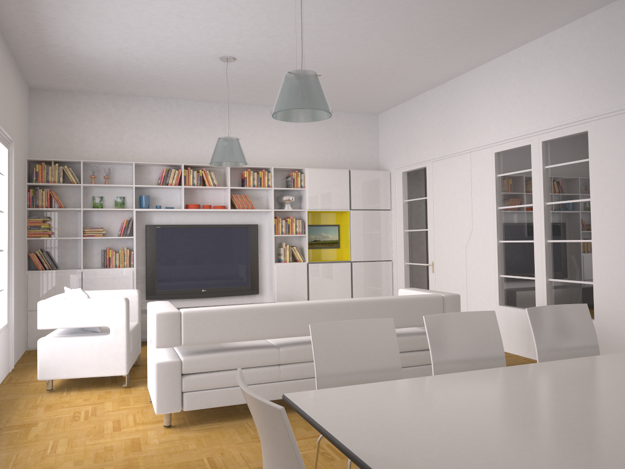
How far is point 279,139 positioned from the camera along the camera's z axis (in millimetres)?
8670

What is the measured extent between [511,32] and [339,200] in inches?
147

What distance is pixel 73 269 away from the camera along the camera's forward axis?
7.37m

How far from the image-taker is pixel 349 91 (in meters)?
7.84

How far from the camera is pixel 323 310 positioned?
4326 mm

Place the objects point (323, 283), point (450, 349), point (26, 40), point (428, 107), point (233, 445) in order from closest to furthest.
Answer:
1. point (450, 349)
2. point (233, 445)
3. point (26, 40)
4. point (428, 107)
5. point (323, 283)

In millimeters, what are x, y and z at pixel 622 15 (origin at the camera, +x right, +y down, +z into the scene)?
(2818, -1884, 4913)

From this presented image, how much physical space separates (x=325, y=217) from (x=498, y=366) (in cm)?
593

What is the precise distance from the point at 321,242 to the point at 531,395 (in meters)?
6.68

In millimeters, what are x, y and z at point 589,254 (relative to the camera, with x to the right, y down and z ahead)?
(2723, 306, 5312)

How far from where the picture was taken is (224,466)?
3.24m

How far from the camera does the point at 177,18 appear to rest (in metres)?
5.20

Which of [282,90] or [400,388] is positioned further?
[282,90]

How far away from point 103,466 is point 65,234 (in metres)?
4.86

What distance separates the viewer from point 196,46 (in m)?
5.95

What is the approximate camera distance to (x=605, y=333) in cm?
510

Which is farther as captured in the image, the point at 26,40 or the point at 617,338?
the point at 26,40

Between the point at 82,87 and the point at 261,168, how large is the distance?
2.74 meters

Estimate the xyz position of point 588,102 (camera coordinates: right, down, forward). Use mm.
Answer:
(2687, -1175, 5265)

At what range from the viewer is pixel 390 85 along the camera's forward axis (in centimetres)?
756

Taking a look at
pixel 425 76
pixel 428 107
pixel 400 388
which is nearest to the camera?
pixel 400 388

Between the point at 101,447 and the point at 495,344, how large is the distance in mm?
2613

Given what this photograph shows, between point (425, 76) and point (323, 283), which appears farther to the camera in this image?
point (323, 283)
